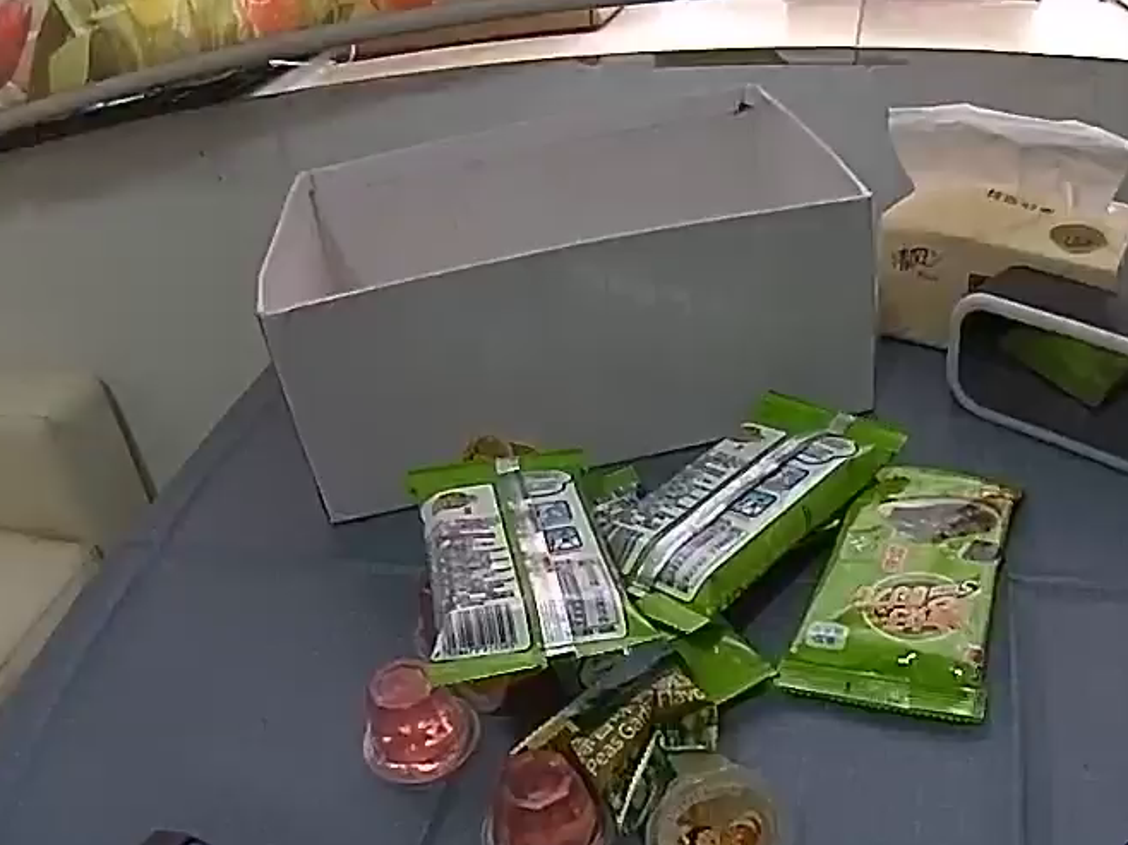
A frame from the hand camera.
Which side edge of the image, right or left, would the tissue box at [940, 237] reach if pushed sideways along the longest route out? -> left
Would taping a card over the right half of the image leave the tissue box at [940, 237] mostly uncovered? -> no
